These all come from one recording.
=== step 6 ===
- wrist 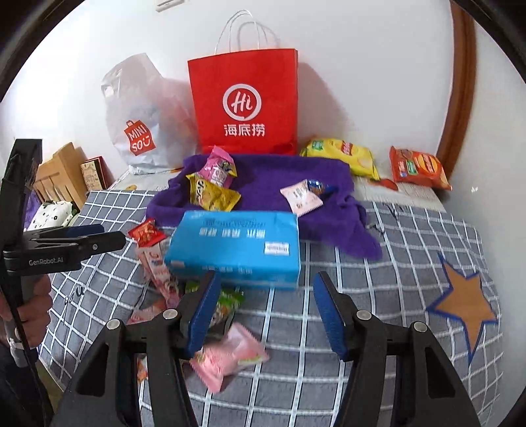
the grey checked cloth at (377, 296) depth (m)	0.22
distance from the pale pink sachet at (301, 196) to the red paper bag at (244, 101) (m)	0.24
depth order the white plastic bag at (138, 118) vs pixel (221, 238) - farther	white plastic bag at (138, 118)
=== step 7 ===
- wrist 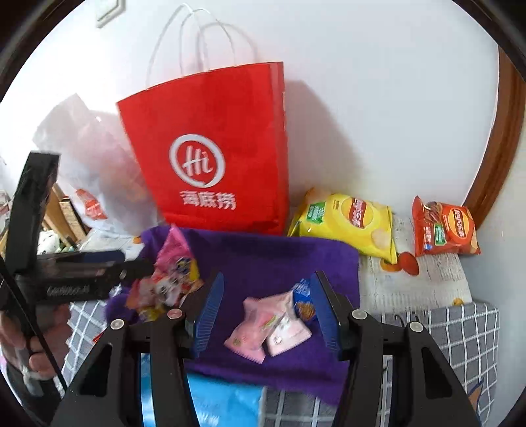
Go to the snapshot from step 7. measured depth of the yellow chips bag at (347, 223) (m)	0.31
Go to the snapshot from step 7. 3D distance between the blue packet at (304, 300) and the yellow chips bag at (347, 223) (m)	0.15
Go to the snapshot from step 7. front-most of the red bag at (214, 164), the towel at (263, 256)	red bag
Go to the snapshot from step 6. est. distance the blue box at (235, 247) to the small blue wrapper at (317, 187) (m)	0.21
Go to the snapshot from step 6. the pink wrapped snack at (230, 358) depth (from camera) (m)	0.16
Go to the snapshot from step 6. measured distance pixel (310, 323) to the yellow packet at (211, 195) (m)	0.23
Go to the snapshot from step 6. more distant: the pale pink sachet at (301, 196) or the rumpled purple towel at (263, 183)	rumpled purple towel
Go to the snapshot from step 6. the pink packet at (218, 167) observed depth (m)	0.35
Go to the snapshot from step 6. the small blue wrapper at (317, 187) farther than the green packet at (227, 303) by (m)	0.15
